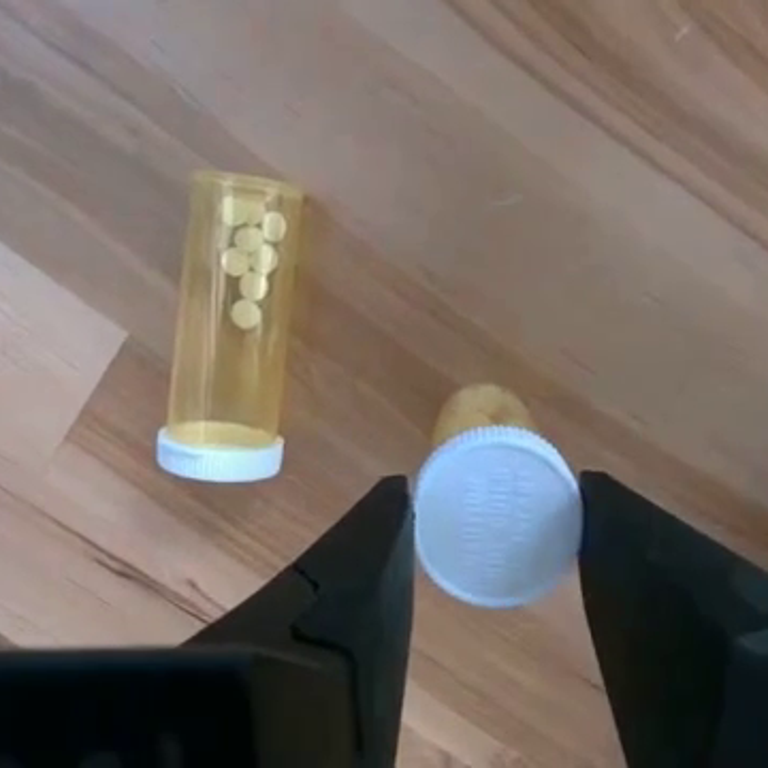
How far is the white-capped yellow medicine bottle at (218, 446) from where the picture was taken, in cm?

about 14.8 centimetres

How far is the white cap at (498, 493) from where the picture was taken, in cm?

about 9.8 centimetres

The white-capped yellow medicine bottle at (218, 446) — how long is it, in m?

about 0.069 metres

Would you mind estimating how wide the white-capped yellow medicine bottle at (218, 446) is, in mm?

about 27 millimetres

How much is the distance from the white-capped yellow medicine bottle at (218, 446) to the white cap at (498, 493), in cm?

about 7.4 centimetres

